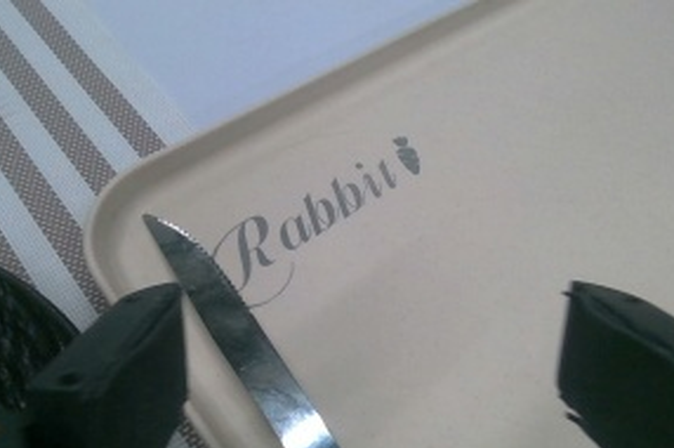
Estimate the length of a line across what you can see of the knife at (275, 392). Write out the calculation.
Real size ≈ 1.3 cm
Endpoints: (257, 405), (295, 379)
Size in pixels = √((295 − 257)² + (405 − 379)²) = 46 px
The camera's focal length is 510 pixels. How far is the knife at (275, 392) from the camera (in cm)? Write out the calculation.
Distance = focal length × real size ÷ size in pixels = 510 × 1.3 ÷ 46 = 14.4 cm
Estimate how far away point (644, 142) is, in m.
0.224
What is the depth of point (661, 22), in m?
0.270
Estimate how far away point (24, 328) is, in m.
0.143
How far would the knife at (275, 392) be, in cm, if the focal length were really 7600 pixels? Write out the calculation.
Distance = focal length × real size ÷ size in pixels = 7600 × 1.3 ÷ 46 = 214.8 cm
